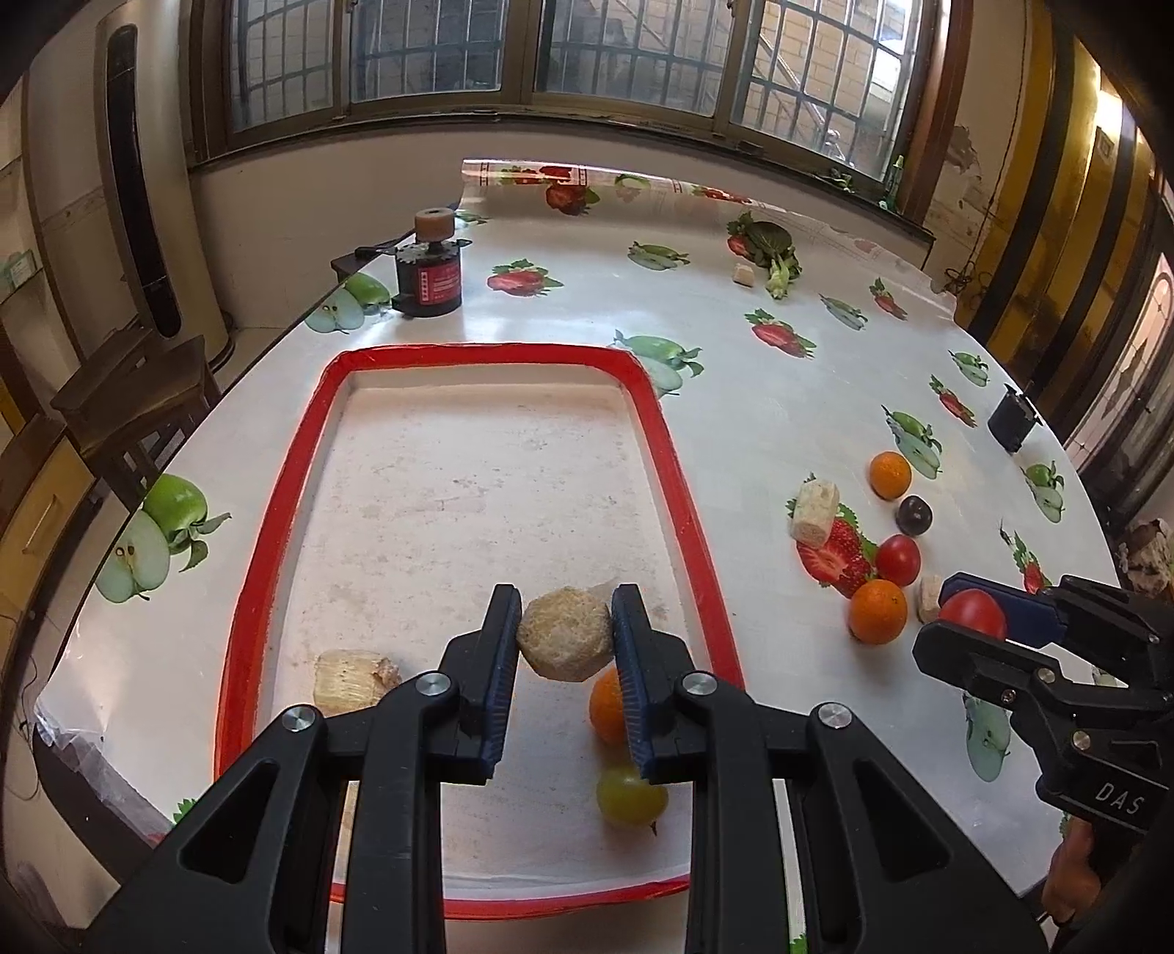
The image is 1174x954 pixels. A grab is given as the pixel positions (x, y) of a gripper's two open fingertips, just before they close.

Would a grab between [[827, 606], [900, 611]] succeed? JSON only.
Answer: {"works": true}

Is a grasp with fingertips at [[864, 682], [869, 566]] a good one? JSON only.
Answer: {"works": true}

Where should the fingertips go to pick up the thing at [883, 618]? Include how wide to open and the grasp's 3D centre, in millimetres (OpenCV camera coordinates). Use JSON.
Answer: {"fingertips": [[843, 578], [893, 662]], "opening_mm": 59, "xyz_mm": [169, 77, 200]}

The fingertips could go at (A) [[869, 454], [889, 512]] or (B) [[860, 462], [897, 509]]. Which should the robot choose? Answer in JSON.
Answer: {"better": "A", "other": "blocked"}

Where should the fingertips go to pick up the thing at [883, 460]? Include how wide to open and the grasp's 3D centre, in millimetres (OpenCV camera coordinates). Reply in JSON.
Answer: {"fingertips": [[853, 475], [913, 490]], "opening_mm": 66, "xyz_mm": [238, 1, 274]}

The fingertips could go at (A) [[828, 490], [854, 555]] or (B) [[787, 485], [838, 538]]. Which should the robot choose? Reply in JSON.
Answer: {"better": "B", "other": "slips"}

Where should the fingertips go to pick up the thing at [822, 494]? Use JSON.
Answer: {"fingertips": [[776, 503], [839, 536]]}

